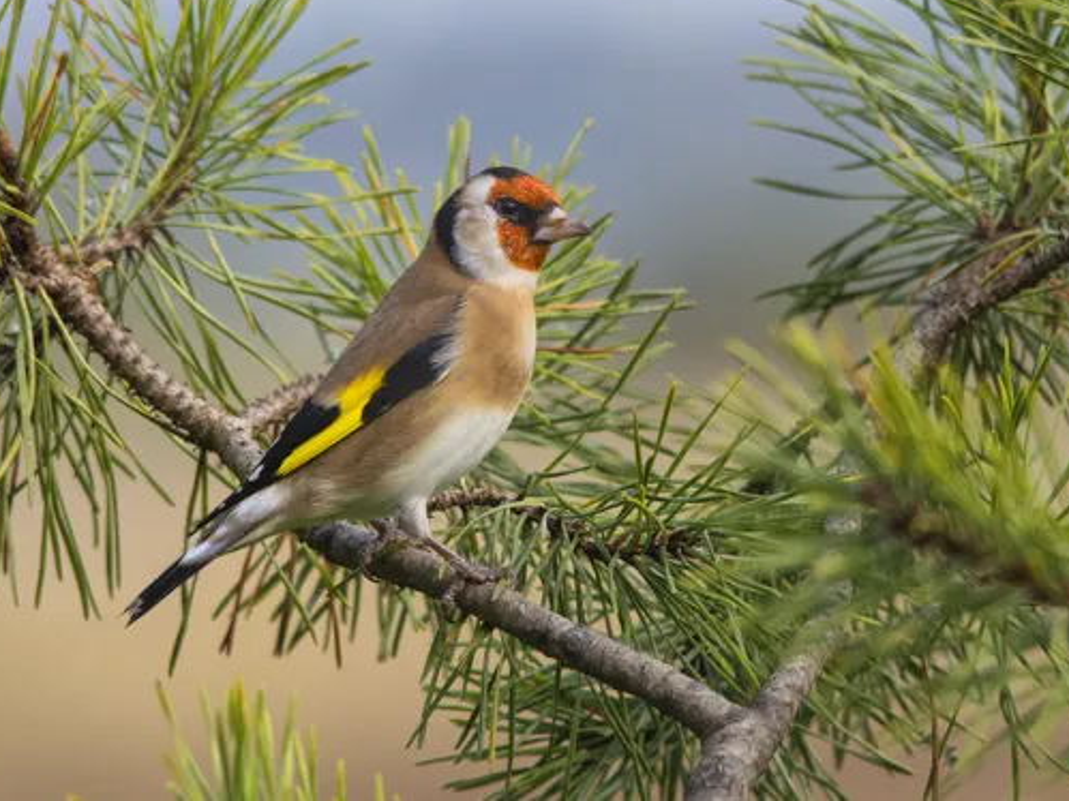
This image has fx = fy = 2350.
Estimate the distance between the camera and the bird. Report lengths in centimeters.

47.9

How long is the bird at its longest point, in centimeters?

12.0

